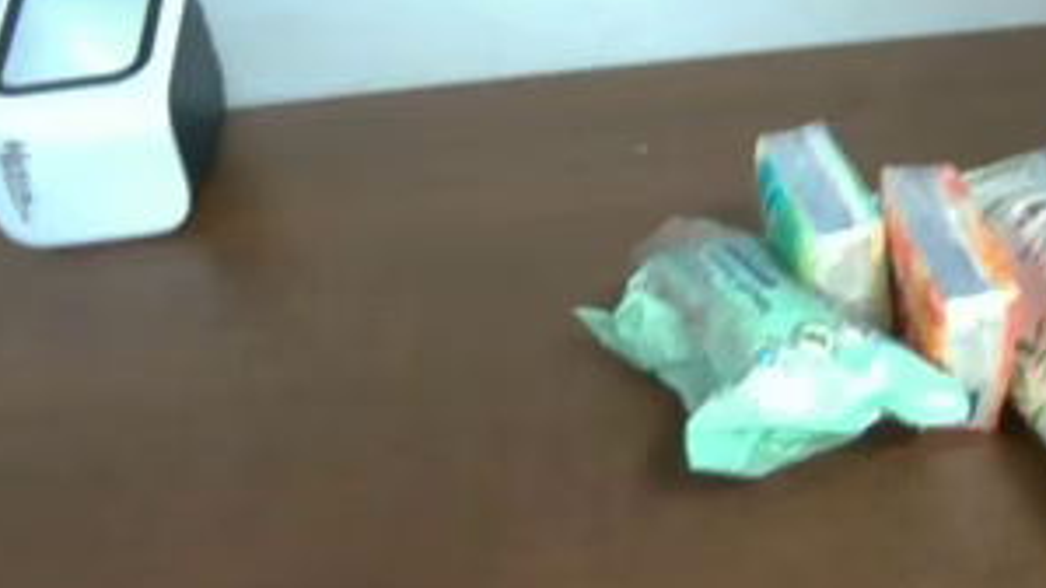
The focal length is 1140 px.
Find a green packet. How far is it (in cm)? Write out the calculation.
Pixel: (781, 372)
Endpoints: (698, 472), (818, 300)
Size in the image = sqrt((818 - 698)^2 + (472 - 300)^2) = 210 px
True size: about 6.0 cm
Distance = focal length * true size / size in the image = 1140 * 6.0 / 210 = 32.6 cm
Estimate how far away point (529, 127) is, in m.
0.550
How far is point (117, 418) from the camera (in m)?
0.404
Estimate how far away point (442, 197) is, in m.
0.505
